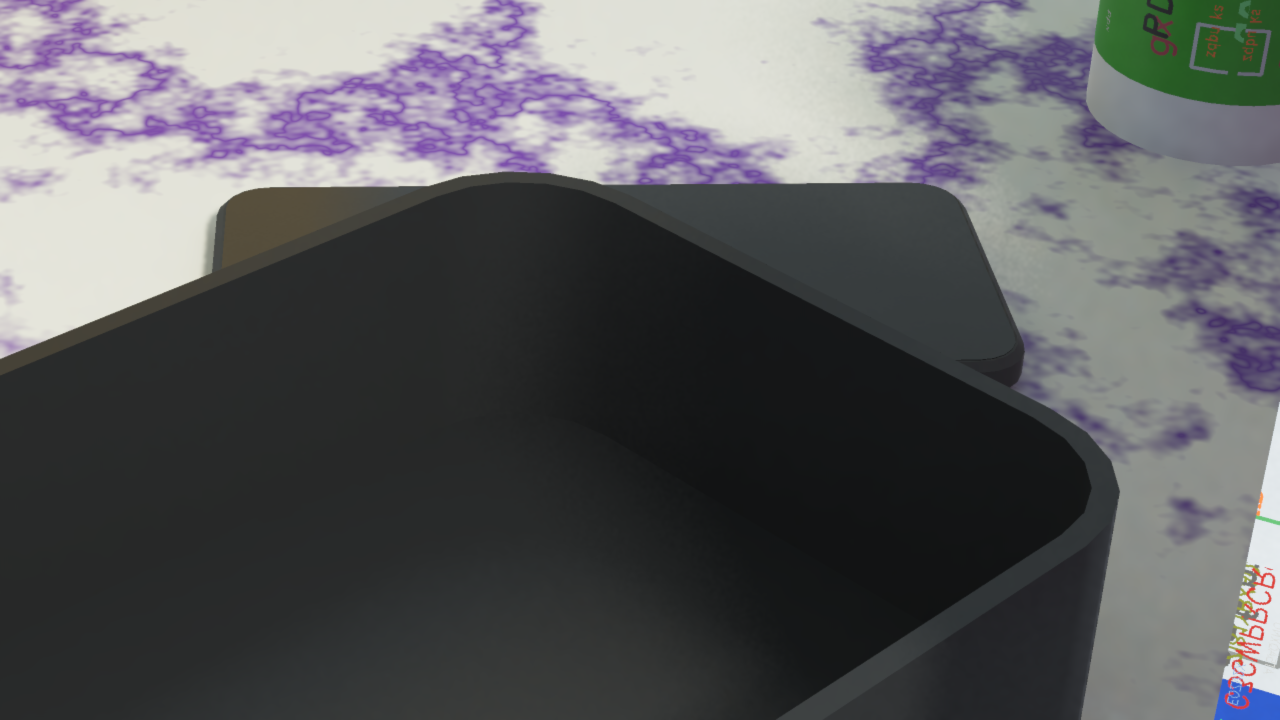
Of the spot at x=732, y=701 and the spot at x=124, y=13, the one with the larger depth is the spot at x=124, y=13.
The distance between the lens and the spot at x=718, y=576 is 17 in.
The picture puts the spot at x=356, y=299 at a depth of 17 in.
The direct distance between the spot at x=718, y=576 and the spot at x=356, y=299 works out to 3 in.
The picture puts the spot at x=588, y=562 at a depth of 17 in.
